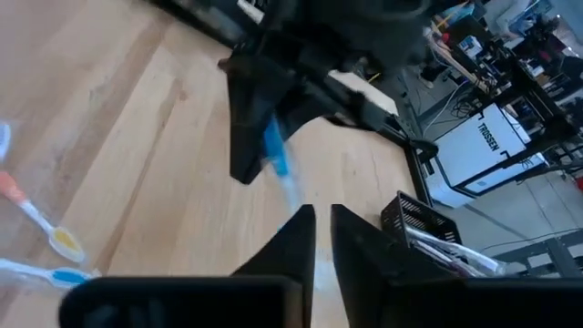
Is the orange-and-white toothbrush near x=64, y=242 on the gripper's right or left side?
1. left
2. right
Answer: 1
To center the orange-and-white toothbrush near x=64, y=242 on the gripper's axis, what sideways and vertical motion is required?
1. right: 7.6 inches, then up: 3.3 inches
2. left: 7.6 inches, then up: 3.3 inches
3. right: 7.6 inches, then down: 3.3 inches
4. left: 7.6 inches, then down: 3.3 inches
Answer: 4
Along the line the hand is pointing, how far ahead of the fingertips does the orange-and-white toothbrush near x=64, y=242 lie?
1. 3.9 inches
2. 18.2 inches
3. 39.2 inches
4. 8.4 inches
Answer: 1
